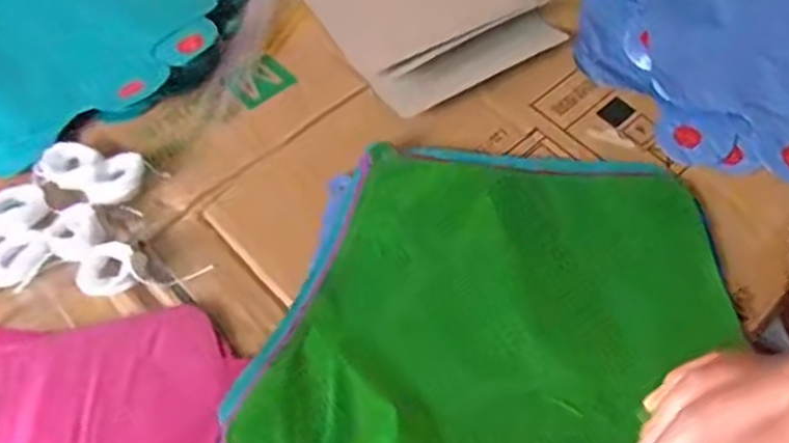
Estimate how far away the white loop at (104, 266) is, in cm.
35.0
